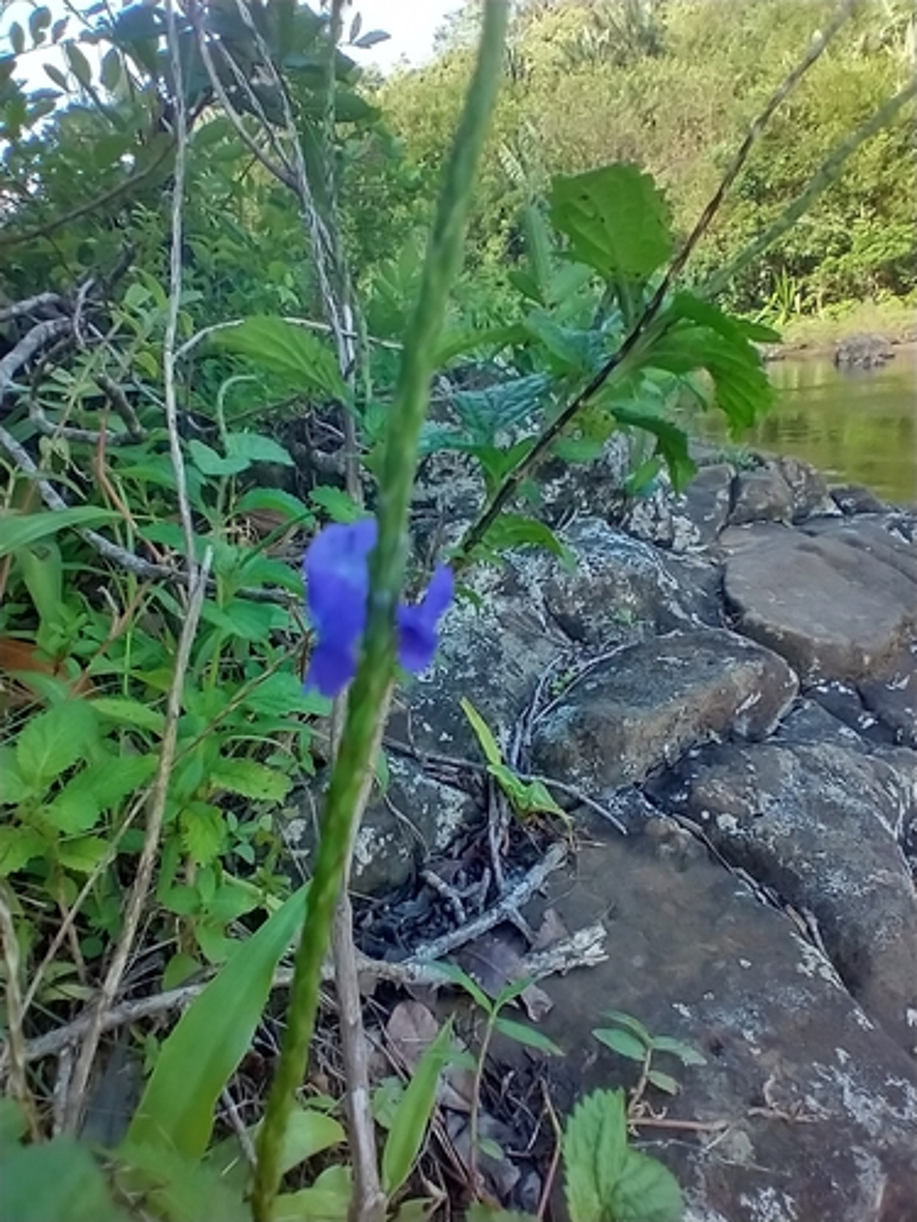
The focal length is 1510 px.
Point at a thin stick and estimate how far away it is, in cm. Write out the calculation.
Location: (143, 859)
Endpoints: (74, 1127), (206, 556)
Apparent span = sqrt((206 - 74)^2 + (1127 - 556)^2) = 586 px
Real span: about 23.5 cm
Depth = focal length * real span / apparent span = 1510 * 23.5 / 586 = 60.6 cm
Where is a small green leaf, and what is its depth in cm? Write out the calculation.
Location: (414, 1113)
Endpoints: (387, 1193), (448, 1022)
Apparent span = sqrt((448 - 387)^2 + (1193 - 1022)^2) = 182 px
Real span: about 7.5 cm
Depth = focal length * real span / apparent span = 1510 * 7.5 / 182 = 62.2 cm
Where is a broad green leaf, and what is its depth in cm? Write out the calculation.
Location: (211, 1042)
Endpoints: (155, 1145), (301, 888)
Apparent span = sqrt((301 - 155)^2 + (1145 - 888)^2) = 296 px
Real span: about 11.1 cm
Depth = focal length * real span / apparent span = 1510 * 11.1 / 296 = 56.6 cm
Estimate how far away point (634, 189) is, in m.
0.52
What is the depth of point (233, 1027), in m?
0.56
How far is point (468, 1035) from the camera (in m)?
0.86
